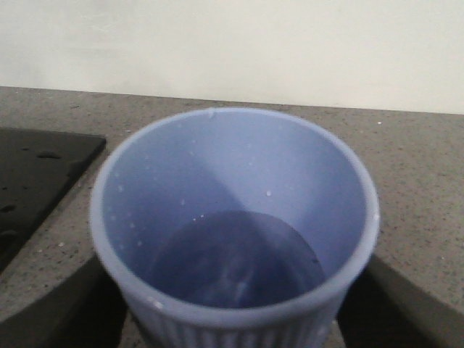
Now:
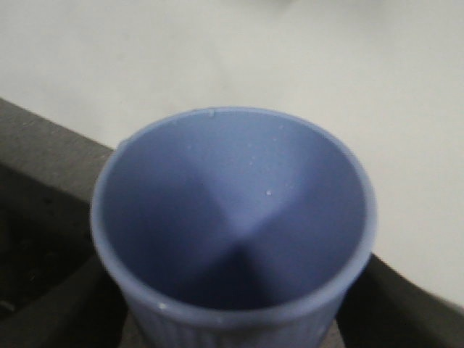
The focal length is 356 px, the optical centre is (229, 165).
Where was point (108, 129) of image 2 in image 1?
[50, 66]
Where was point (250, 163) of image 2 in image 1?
moved
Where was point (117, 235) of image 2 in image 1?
on the gripper
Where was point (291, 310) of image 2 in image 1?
moved
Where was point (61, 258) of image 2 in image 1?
[19, 180]
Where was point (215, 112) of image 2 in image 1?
moved
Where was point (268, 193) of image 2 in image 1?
moved
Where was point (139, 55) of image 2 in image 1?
out of view
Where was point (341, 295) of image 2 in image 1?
on the gripper
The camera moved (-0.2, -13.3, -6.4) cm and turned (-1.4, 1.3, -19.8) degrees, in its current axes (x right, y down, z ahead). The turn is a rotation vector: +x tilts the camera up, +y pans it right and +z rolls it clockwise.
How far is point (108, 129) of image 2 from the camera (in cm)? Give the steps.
Same point in image 1: (50, 66)
Lens distortion: small
Corrected for the turn = (50, 66) rotated by (1.4, -1.3, 19.8) degrees = (85, -2)
Disparity in y = -2 - 129 = -131 px
Pixels from centre = -2 - 165 = -167 px
Depth = (focal length * move down - pixels from centre * move ahead) / disparity = (356 * (-13.3) - (-167) * (-6.4)) / (-131) = (-4734.8 - 1068.8) / (-131) = -5803.6 / (-131) = 44.3 cm
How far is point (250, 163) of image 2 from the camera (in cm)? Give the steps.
Same point in image 1: it moved, so can't triangulate
Depth: about 14.3 cm
